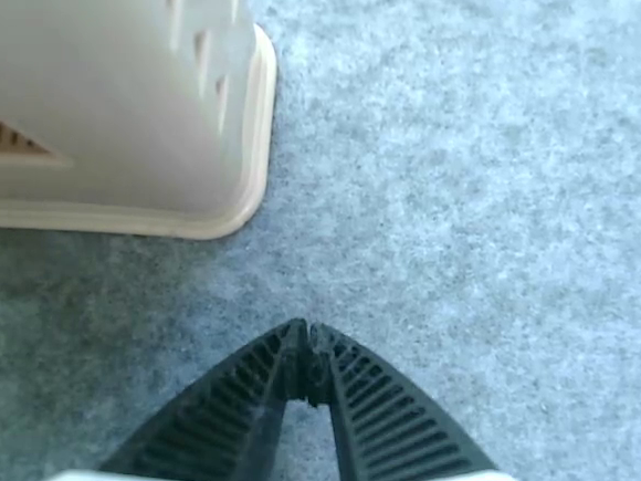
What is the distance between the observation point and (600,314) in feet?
0.47

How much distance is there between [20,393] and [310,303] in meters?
0.09

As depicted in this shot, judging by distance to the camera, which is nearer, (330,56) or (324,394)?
(324,394)

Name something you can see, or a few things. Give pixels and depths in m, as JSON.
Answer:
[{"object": "cream perforated plastic basket", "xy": [139, 106], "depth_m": 0.081}]

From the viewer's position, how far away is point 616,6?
0.16 m

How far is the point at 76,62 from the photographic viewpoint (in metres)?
0.07

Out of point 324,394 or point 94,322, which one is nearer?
point 324,394

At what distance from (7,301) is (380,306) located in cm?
10.9

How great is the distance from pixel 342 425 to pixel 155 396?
7.5cm

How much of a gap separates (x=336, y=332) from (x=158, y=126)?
0.194 feet

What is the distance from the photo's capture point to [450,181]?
152 mm

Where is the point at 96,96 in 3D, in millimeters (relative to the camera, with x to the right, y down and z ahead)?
(-32, -21, 74)

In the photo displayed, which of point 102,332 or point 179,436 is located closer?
point 179,436

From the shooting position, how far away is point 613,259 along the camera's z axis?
0.14 m

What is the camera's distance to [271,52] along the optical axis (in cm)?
15.7

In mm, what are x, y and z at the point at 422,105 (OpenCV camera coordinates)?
(32, -43, 157)

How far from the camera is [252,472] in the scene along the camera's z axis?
8.0 centimetres

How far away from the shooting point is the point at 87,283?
150 millimetres
